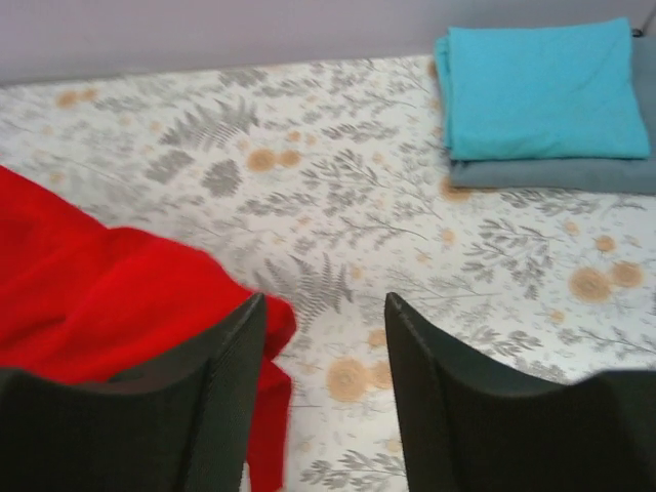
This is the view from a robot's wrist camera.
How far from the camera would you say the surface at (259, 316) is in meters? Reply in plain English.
The surface at (259, 316) sits about 0.131 m away.

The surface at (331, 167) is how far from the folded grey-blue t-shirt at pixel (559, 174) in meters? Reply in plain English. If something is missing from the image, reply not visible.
Somewhere around 0.273 m.

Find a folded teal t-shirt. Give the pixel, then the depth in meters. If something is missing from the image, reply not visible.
(543, 87), 0.481 m

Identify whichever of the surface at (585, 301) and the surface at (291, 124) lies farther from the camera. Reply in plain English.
The surface at (291, 124), I'd say.

